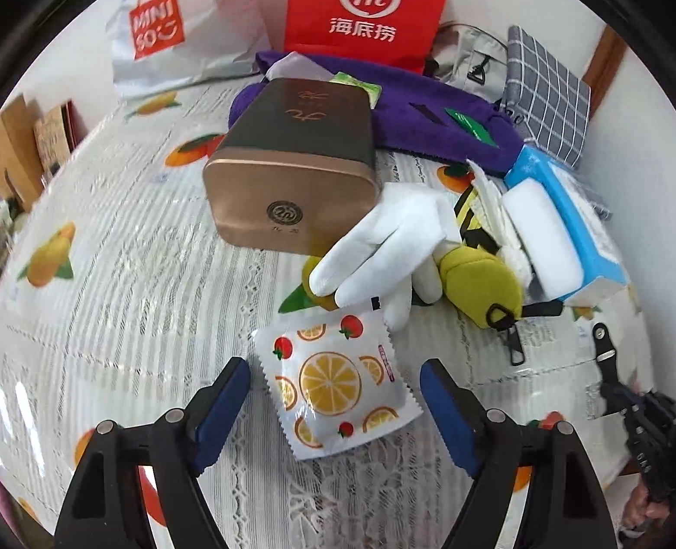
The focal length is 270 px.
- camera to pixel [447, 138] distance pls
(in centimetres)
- Pixel [447, 138] sits about 20.9 cm away.
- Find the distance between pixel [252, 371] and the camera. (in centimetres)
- It's roughly 11.5 cm from the lens.
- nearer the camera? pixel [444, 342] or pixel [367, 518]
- Pixel [367, 518], by the look of it.
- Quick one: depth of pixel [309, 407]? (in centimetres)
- About 10.4 cm from the camera.
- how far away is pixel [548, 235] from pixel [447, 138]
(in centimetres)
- Just about 13.3 cm.
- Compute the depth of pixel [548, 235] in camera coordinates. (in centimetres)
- I'd say 12.9 cm.
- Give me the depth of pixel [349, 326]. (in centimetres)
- Maybe 12.2 cm.
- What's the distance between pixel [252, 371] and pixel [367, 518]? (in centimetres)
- It's about 9.4 cm.
